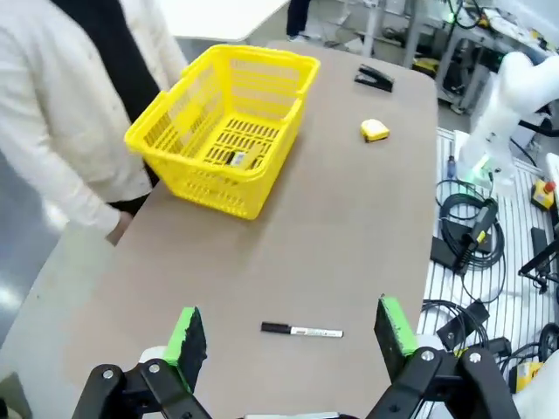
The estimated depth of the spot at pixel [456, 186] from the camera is 85.7 centimetres.
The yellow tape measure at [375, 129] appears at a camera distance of 73.6 centimetres.
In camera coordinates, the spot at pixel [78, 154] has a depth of 56.2 centimetres.
